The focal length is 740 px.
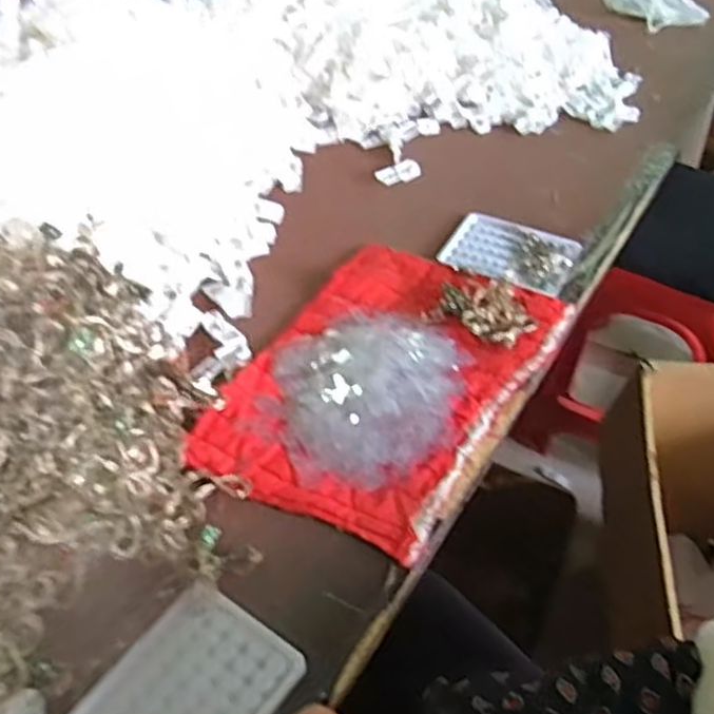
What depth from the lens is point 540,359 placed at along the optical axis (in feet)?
2.180

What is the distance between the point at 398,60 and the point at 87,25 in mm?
386

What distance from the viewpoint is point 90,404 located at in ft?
1.691

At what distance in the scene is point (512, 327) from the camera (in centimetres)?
67.7

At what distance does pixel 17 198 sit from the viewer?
2.315 feet

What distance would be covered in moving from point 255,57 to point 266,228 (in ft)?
0.971

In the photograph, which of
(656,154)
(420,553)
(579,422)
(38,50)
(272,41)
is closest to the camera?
(420,553)

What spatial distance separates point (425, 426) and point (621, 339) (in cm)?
110.7

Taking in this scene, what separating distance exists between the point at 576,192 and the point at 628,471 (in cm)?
41.5

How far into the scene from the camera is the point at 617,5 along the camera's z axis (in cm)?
117.5

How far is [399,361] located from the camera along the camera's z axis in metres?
0.648

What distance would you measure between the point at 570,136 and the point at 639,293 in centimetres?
35.1

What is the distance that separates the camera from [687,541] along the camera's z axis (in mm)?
1156

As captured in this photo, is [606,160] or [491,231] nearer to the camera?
[491,231]

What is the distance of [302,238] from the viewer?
80.3 cm

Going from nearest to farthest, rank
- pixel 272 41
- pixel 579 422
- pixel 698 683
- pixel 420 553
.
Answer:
pixel 698 683, pixel 420 553, pixel 272 41, pixel 579 422

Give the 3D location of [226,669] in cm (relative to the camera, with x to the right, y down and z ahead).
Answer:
(-7.6, 18.7, 49.4)

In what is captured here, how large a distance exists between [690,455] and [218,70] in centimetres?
85.2

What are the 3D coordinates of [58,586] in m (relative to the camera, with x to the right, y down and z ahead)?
(-0.198, 0.151, 0.554)

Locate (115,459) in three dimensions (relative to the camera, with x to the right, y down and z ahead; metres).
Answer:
(-0.156, 0.064, 0.524)

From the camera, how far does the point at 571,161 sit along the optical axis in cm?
92.6

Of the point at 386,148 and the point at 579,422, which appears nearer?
the point at 386,148
